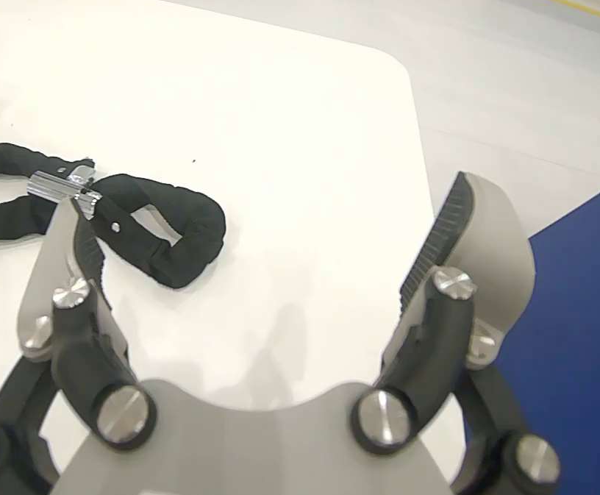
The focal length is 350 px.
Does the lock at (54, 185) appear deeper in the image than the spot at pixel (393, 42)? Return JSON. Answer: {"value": false}
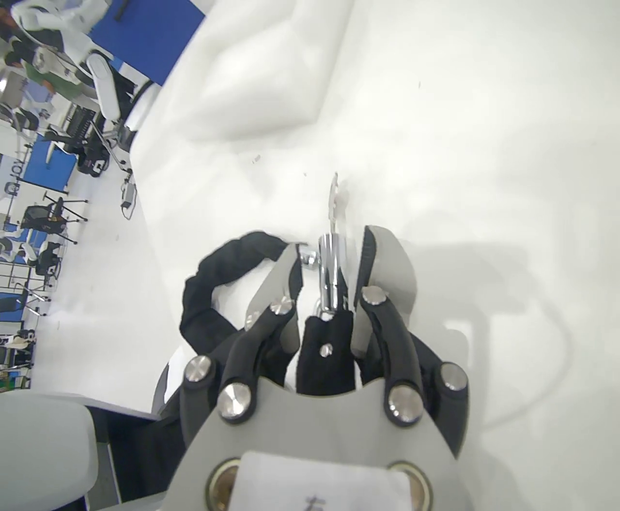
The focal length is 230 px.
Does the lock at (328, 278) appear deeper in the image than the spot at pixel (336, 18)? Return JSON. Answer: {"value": false}
